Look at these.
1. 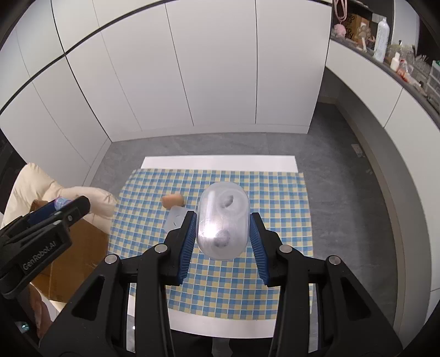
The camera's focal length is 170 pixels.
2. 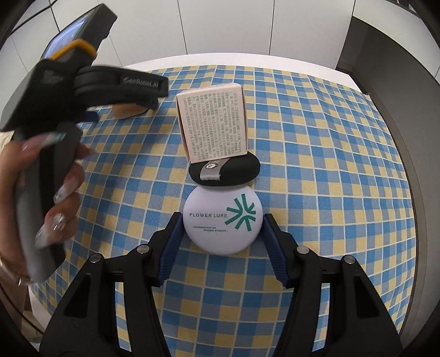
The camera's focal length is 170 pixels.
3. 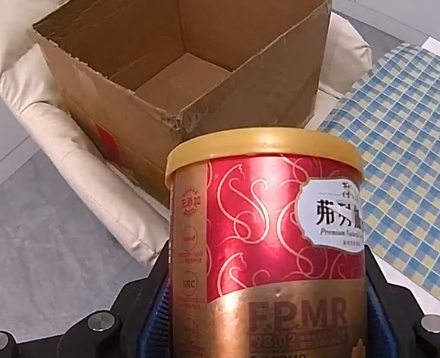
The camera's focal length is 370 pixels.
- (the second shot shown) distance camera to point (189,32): 66.7 cm
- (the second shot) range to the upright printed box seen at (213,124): 10.5 cm
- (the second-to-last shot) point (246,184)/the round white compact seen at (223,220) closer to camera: the round white compact seen at (223,220)
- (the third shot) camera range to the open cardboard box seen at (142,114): 33.6 cm
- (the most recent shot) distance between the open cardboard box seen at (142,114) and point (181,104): 28.7 cm
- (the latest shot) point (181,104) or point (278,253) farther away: point (181,104)
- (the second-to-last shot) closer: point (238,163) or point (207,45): point (238,163)
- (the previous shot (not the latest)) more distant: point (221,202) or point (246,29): point (246,29)
